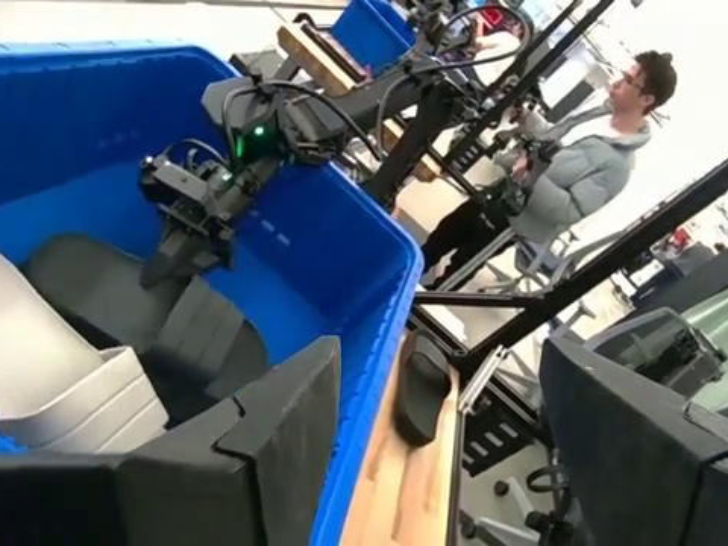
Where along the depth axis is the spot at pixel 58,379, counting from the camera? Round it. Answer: 39 centimetres
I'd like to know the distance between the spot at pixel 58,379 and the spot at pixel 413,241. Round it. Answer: 47 centimetres
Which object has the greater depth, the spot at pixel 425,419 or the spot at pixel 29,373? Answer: the spot at pixel 425,419
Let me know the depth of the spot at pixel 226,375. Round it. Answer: 49 centimetres
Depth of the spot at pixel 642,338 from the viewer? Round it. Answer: 270 centimetres
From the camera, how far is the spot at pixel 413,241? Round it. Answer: 72 centimetres
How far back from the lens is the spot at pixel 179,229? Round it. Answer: 52 centimetres
